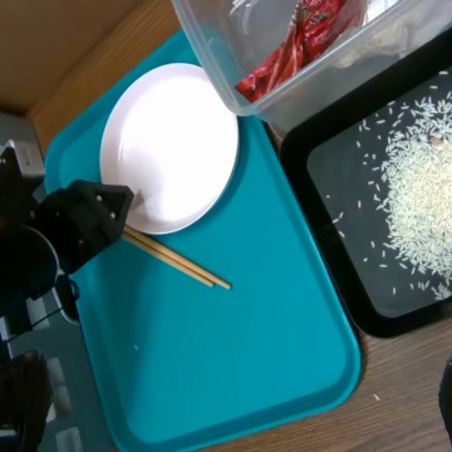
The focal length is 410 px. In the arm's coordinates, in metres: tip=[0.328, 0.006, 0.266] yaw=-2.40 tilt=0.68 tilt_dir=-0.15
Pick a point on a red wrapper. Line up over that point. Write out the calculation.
Red wrapper: pixel (306, 42)
Going straight down, the gripper lands at: (395, 292)
Offset right in the picture ~ -0.053 m
Offset up in the picture ~ 0.199 m
Picture right, in the arm's axes = (cos(yaw), sin(yaw)) = (cos(-2.40), sin(-2.40)) = (-0.737, -0.675)
Picture up, in the arm's axes = (-sin(yaw), cos(yaw)) = (0.675, -0.737)
Move = offset right * picture right + offset up * picture up = -0.053 * (-0.737, -0.675) + 0.199 * (0.675, -0.737) = (0.173, -0.111) m
New position = tip + move = (0.328, 0.006) + (0.173, -0.111) = (0.501, -0.105) m
Distance to move = sqrt(0.173**2 + (-0.111)**2) = 0.206 m
Lined up before the move (within 0.02 m)? 0.206 >= 0.02, so no
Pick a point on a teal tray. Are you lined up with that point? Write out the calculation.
Teal tray: pixel (220, 363)
Going straight down, the gripper lands at: (395, 292)
Offset right in the picture ~ -0.168 m
Offset up in the picture ~ -0.078 m
Picture right, in the arm's axes = (cos(yaw), sin(yaw)) = (cos(-2.40), sin(-2.40)) = (-0.737, -0.675)
Picture up, in the arm's axes = (-sin(yaw), cos(yaw)) = (0.675, -0.737)
Move = offset right * picture right + offset up * picture up = -0.168 * (-0.737, -0.675) + (-0.078) * (0.675, -0.737) = (0.071, 0.171) m
New position = tip + move = (0.328, 0.006) + (0.071, 0.171) = (0.399, 0.177) m
Distance to move = sqrt(0.071**2 + 0.171**2) = 0.185 m
Lined up (within 0.02 m)? 0.185 >= 0.02, so no
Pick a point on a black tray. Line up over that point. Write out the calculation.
Black tray: pixel (329, 129)
Going straight down, the gripper lands at: (395, 292)
Offset right in the picture ~ -0.051 m
Offset up in the picture ~ 0.141 m
Picture right, in the arm's axes = (cos(yaw), sin(yaw)) = (cos(-2.40), sin(-2.40)) = (-0.737, -0.675)
Picture up, in the arm's axes = (-sin(yaw), cos(yaw)) = (0.675, -0.737)
Move = offset right * picture right + offset up * picture up = -0.051 * (-0.737, -0.675) + 0.141 * (0.675, -0.737) = (0.133, -0.069) m
New position = tip + move = (0.328, 0.006) + (0.133, -0.069) = (0.461, -0.063) m
Distance to move = sqrt(0.133**2 + (-0.069)**2) = 0.150 m
Lined up before the move (within 0.02 m)? 0.150 >= 0.02, so no
